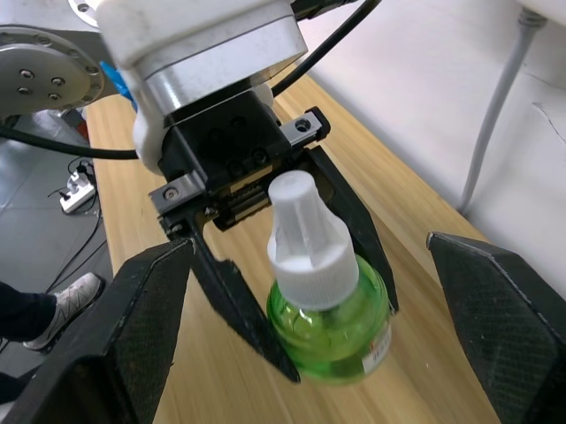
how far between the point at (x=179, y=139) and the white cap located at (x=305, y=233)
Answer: They're about 6.1cm apart.
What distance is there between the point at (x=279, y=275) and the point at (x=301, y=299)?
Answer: Estimated: 1.1cm.
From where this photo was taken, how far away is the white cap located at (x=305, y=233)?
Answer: 10.7cm.
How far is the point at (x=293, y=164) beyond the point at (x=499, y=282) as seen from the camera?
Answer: Roughly 8.6cm.
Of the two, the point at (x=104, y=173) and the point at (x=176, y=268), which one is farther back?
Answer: the point at (x=104, y=173)
